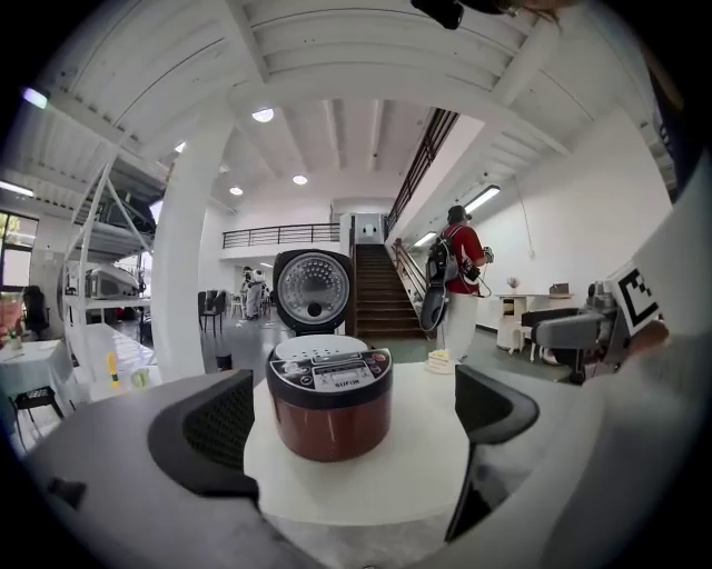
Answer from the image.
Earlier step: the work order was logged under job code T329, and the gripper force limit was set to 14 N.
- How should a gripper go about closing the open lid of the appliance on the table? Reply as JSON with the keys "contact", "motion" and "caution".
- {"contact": "the upper edge of the raised lid", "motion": "swing it forward and down about its hinge until it latches", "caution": "push gently and keep the fingers clear of the rim"}
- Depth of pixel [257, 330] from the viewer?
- 3.20 m or so.
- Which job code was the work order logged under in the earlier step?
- The work order was logged under job code T329.
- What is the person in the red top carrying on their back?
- A backpack
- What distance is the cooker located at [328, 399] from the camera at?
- 0.19 m from the camera.
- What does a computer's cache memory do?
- It keeps frequently used data close to the processor so that it can be reached faster.
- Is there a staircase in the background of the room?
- Yes, there is.
